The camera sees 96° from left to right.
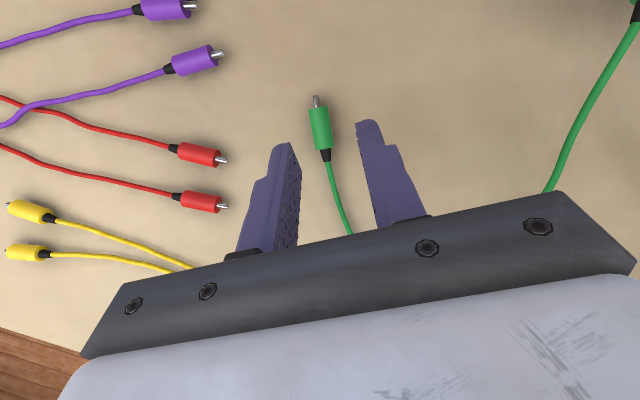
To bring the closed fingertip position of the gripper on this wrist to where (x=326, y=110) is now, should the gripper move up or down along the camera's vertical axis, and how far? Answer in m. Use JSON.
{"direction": "up", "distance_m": 0.038}

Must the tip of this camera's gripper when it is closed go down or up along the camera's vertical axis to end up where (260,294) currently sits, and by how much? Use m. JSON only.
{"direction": "down", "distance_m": 0.047}

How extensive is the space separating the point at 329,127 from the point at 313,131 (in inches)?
0.48

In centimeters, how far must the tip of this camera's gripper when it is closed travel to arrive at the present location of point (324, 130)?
6.4

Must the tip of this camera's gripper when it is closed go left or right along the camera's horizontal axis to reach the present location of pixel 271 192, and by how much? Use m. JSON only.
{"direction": "left", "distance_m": 0.023}

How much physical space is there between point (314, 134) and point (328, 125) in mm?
12

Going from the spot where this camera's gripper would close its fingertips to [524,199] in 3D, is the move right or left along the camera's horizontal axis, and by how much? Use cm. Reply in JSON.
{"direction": "right", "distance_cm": 4.0}

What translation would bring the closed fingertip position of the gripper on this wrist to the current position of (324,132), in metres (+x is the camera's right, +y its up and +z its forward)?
(0.000, 0.023, 0.060)

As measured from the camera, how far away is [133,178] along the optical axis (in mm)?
253

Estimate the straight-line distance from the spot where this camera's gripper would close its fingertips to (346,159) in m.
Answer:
0.079

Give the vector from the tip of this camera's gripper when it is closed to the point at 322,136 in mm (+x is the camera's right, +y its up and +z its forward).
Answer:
(-2, 20, 60)

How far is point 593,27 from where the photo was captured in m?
0.188

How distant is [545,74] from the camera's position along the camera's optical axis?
7.77 inches

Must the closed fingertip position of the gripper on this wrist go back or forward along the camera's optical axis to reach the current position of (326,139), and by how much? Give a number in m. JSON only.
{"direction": "forward", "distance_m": 0.061}

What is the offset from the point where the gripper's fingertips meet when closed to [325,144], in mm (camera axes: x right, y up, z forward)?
(0, 14, 62)

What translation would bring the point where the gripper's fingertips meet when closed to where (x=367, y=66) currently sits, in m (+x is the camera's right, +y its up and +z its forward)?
(0.031, 0.070, 0.059)

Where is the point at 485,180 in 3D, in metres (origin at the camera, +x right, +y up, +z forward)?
(0.127, 0.015, 0.220)

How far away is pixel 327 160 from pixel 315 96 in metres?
0.047

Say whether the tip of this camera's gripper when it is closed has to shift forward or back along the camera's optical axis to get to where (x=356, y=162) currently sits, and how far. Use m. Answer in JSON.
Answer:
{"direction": "forward", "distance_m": 0.077}

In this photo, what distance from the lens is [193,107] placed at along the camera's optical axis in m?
0.231
